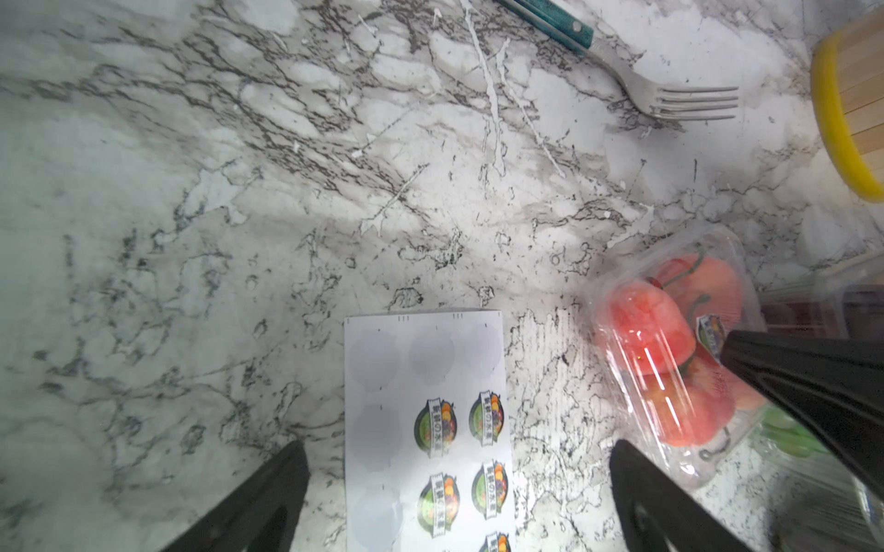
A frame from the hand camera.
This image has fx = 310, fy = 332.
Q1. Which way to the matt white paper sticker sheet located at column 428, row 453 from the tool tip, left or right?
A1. Left

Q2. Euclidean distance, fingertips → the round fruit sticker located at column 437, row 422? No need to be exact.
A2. 4 centimeters

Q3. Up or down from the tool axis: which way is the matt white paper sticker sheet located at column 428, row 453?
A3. Down

